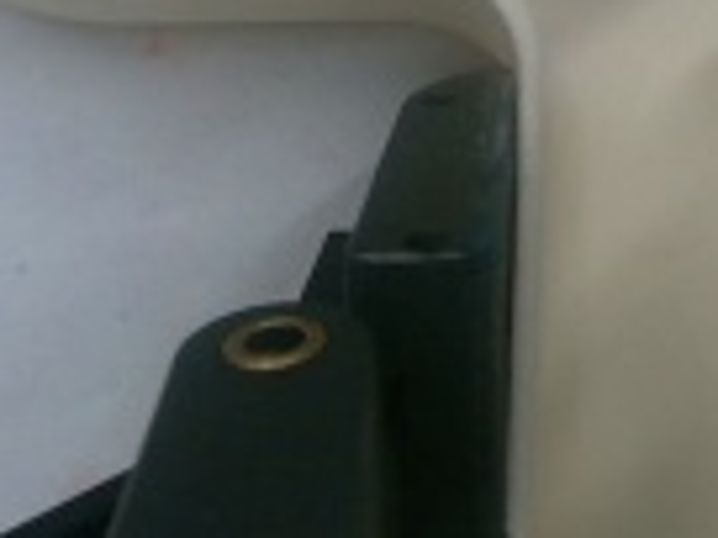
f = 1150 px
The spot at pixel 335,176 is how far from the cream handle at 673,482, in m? 0.050 metres
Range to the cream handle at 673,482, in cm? 9.2 centimetres
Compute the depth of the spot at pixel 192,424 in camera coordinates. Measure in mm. 62 millimetres
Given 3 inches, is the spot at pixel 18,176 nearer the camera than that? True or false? False
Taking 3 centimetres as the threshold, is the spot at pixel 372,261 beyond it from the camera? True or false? True
